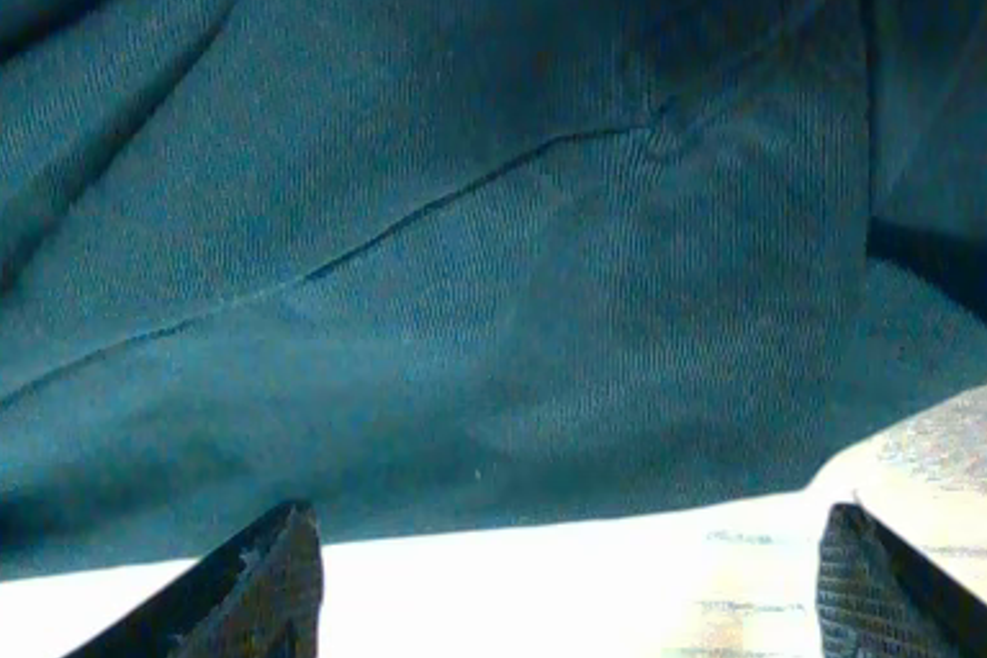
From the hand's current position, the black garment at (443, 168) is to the left.
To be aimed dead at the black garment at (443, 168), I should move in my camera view up.
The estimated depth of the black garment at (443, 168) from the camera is 148 millimeters.
